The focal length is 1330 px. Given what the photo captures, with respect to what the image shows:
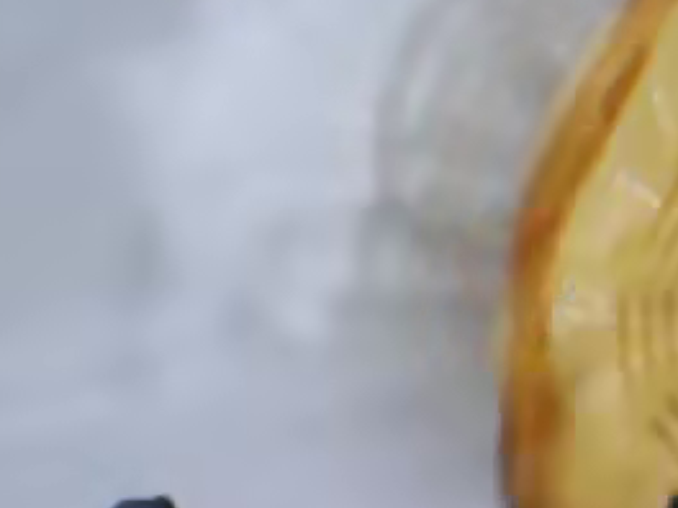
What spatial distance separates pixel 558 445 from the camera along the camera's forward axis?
0.553 ft

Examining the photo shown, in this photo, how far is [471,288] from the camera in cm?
16.3

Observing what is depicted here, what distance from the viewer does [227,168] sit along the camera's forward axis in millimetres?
154

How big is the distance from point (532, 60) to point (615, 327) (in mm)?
36

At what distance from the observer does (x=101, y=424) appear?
0.157 meters

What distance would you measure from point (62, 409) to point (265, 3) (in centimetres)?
5.2

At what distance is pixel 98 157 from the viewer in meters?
0.151

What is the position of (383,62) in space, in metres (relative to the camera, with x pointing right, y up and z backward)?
(0.005, 0.022, -0.155)

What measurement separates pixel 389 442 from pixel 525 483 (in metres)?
0.019

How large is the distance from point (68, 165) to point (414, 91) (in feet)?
0.133

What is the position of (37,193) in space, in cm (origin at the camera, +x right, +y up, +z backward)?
(-3.3, 0.7, -15.0)

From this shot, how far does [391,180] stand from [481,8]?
0.023m

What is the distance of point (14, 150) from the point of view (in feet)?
0.488

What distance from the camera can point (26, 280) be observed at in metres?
0.152

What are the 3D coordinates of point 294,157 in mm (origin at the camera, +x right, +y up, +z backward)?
(-5, 11, -155)

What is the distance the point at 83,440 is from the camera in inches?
6.18

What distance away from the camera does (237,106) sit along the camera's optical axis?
0.500ft
